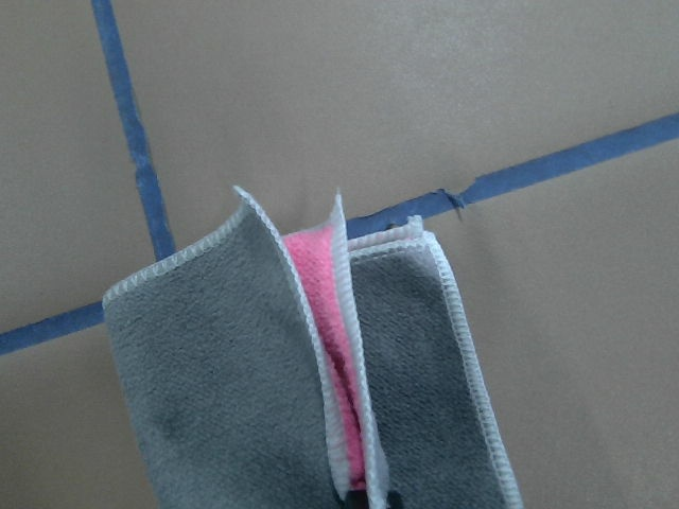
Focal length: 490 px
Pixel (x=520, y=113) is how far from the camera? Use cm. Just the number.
21.1

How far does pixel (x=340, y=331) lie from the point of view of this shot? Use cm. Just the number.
18.0

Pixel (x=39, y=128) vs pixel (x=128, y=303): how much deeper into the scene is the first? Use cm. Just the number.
3.4

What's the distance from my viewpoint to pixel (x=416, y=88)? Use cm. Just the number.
21.9

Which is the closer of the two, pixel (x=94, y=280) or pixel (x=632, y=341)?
pixel (x=632, y=341)

